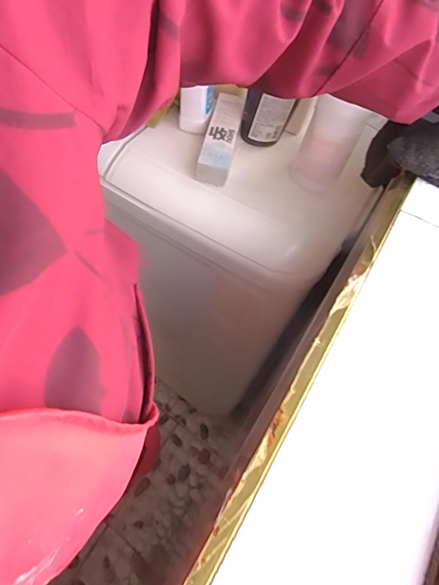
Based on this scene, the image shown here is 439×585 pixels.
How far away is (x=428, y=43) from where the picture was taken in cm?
26.8

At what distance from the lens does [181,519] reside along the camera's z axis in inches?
47.88

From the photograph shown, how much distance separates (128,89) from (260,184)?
455 mm

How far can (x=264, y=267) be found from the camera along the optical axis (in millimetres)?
582

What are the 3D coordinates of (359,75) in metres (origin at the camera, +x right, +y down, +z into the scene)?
(0.096, -0.151, 0.281)

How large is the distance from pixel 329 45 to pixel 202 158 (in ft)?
1.033

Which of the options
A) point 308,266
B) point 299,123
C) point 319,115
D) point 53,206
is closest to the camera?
point 53,206

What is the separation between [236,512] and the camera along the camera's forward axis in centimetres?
27.9

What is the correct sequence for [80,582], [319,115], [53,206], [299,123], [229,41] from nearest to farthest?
[53,206] < [229,41] < [319,115] < [299,123] < [80,582]

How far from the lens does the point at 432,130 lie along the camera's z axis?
0.422m

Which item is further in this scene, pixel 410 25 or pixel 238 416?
pixel 238 416

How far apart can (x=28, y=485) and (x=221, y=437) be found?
116.4 cm

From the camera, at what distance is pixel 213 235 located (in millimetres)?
594

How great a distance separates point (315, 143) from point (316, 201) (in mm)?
93

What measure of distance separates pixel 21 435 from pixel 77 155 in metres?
0.124

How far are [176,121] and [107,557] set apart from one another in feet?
3.501

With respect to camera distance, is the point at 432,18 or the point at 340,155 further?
the point at 340,155

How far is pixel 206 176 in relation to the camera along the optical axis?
578 mm

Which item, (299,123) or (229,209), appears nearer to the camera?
(229,209)

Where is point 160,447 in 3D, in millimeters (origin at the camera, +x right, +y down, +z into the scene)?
(-176, 424, 1294)

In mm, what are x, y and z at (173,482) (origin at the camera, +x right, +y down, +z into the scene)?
(-136, 500, 1262)

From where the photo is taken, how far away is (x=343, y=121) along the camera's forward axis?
49.8cm

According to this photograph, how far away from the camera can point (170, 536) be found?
119.7 centimetres
